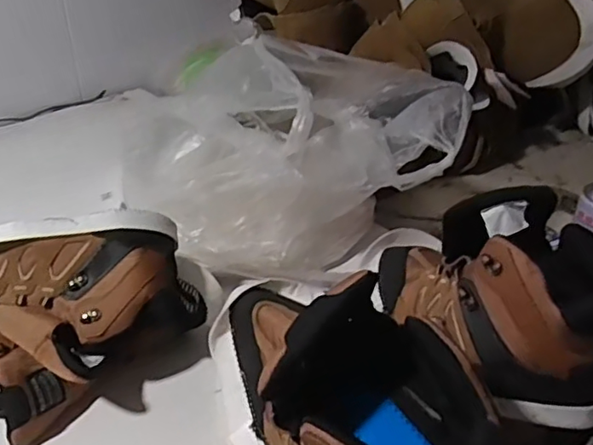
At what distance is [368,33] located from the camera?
1.02m

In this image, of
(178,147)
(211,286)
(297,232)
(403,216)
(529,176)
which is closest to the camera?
(211,286)

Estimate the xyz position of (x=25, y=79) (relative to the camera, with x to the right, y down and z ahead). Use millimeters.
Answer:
(-544, -286, 1151)

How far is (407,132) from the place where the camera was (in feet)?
2.35

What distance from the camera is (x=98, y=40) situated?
121.0 centimetres

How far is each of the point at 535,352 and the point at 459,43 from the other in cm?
64.9

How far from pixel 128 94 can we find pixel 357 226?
719 millimetres

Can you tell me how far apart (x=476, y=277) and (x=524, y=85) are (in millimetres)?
718

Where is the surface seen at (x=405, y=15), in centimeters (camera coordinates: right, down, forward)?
(18.2, -34.5, 98.8)

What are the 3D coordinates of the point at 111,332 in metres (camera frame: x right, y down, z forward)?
(-0.169, 0.100, 0.536)

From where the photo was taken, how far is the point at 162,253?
576 mm

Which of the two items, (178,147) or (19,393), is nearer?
(19,393)

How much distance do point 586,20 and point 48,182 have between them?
941 millimetres

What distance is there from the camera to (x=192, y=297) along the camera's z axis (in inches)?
23.55

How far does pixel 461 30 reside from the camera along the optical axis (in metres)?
0.96

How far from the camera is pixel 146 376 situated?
2.007 ft

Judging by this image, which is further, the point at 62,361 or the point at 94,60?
the point at 94,60

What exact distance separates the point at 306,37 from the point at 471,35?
269 millimetres

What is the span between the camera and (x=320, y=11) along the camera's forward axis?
98.5 centimetres

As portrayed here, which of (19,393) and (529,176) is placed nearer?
(19,393)

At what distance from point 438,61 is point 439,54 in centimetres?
1.2

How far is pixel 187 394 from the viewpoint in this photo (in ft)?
1.97

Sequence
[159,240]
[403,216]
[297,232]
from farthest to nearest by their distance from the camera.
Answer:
[403,216] → [297,232] → [159,240]
